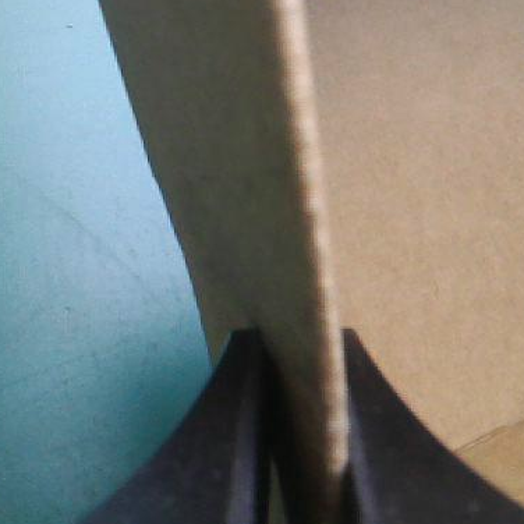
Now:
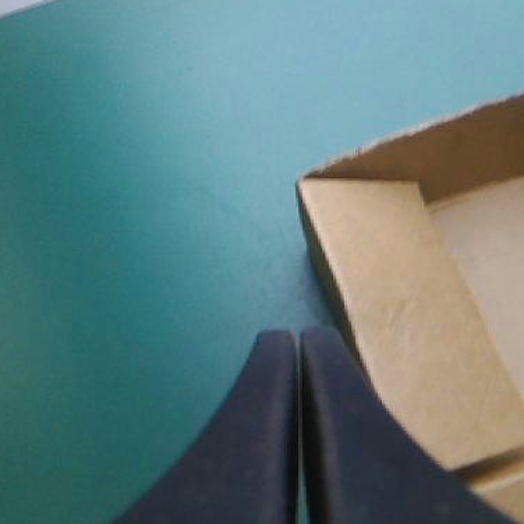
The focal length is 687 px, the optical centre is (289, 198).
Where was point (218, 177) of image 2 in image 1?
[69, 225]
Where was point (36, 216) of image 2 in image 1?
out of view
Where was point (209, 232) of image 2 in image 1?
[48, 309]
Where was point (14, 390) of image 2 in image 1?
out of view
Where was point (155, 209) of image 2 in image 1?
out of view
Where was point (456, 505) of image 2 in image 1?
on the gripper
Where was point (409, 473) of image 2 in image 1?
on the gripper
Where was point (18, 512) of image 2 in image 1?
out of view
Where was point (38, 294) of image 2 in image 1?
out of view
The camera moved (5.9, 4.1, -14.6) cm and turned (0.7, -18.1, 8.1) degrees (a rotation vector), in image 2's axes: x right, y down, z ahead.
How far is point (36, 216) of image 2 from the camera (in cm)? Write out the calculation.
Same point in image 1: out of view, so can't triangulate
Estimated depth ≈ 49.8 cm
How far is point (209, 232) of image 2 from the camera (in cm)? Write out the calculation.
Same point in image 1: (48, 309)
Lens distortion: small
With the camera's turn undone = (48, 309) rotated by (-0.7, 18.1, -8.1) degrees = (291, 328)
Shift in y = 328 − 232 = 96 px
Pixels from centre = 328 − 198 = 130 px
Depth = (focal length × move down − pixels from centre × move ahead) ÷ shift = (687 × 4.1 − 130 × (-14.6)) ÷ 96 = (2816.7 − (-1898)) ÷ 96 = 4714.7 ÷ 96 = 49.1 cm
